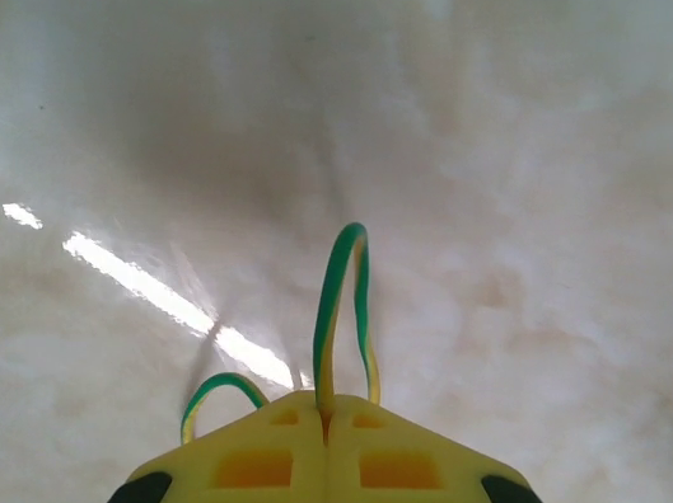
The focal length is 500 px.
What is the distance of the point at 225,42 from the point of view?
98 mm

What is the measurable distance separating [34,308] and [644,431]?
20.6cm

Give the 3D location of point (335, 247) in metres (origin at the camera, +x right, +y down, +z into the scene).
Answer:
(0.000, -0.001, 0.121)

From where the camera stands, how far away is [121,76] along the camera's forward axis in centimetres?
9.6

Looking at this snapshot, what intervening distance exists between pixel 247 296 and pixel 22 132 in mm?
60

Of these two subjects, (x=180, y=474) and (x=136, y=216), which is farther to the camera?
(x=136, y=216)

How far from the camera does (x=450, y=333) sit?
145 millimetres

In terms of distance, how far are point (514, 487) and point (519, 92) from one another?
0.09 m

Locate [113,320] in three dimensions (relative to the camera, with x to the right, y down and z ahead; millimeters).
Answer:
(-54, 17, 119)

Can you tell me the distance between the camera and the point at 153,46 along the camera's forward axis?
9.5 cm

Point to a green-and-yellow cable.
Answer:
[333, 296]

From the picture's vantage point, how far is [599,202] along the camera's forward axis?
0.14m

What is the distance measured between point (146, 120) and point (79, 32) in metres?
0.02

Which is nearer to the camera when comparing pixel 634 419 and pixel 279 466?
pixel 279 466

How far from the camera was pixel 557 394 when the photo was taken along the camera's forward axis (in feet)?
0.55

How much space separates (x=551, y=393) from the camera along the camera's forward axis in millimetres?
167

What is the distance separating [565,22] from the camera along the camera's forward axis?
0.367 ft

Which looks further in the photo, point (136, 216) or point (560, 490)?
point (560, 490)
